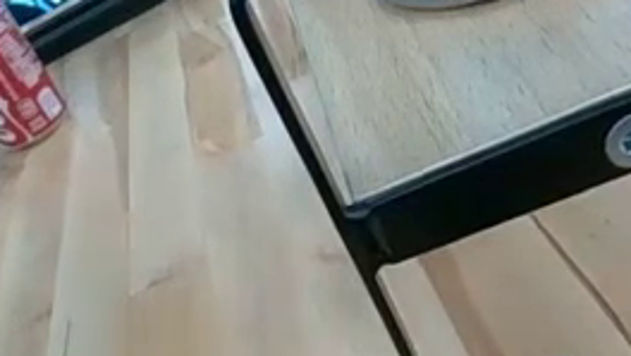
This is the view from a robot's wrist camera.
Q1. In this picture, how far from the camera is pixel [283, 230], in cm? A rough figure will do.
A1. 38 cm

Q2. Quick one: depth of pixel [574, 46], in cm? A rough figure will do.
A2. 12 cm

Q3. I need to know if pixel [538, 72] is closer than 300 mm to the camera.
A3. yes

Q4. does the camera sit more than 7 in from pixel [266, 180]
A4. yes

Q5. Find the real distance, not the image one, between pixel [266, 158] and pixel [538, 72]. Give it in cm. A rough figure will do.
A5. 32 cm

